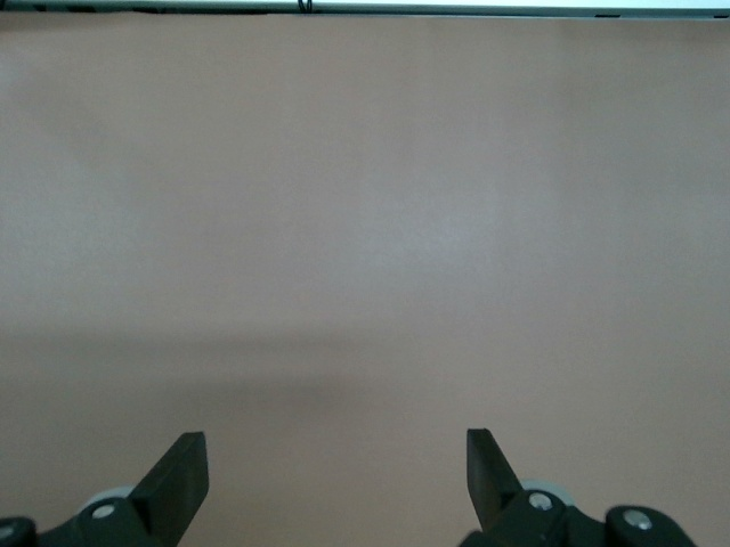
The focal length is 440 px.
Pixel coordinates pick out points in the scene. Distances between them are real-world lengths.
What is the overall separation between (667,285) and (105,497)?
0.72 metres

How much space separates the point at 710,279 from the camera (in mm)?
631

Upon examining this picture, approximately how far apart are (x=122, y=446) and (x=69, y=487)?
9.8 centimetres

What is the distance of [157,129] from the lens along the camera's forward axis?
25.05 inches

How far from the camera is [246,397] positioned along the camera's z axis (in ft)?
2.08

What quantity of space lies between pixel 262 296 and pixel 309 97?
29.6 cm

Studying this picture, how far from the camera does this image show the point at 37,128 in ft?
2.09

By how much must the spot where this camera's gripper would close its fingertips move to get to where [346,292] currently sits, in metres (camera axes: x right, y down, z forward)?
(-0.020, -0.035, 0.471)

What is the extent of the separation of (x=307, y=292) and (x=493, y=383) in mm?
297

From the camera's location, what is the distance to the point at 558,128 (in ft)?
2.08

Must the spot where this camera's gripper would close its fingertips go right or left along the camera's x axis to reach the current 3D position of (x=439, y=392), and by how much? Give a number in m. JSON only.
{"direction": "right", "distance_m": 0.114}

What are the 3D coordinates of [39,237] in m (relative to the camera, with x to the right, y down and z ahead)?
(-0.478, -0.055, 0.637)

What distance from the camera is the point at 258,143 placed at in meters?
0.64

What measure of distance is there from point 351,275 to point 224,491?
1.190 ft

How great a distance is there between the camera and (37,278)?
0.64 metres

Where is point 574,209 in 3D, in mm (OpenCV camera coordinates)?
(298, -96, 633)

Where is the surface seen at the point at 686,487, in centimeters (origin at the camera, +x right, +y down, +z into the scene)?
(45.9, 30.6, 63.1)

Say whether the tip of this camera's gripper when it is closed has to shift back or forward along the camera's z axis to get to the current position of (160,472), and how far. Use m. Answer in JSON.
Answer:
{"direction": "back", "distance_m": 0.043}

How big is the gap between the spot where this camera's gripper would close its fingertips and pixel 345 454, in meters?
0.51

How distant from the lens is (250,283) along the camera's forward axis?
63.6cm

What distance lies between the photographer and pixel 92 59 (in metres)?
0.64

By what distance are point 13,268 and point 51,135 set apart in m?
0.20
